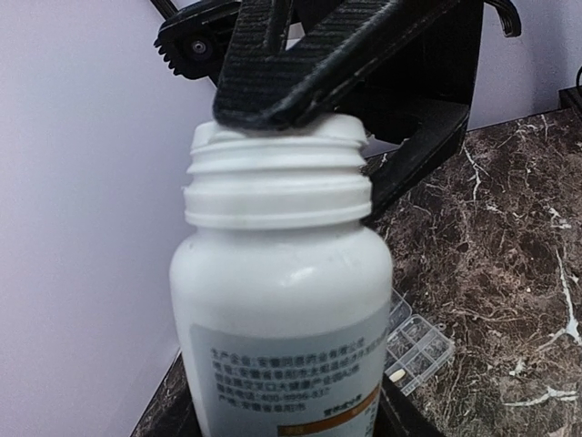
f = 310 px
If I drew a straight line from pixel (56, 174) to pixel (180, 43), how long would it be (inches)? approx 18.3 in
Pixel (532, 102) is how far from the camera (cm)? It's about 46.3 cm away.
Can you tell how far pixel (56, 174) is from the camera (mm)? Looks like 441 mm.
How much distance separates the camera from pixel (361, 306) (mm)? Estimated at 52 mm.
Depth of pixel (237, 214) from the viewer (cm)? The depth is 5.0 cm.
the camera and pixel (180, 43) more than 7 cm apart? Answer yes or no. yes
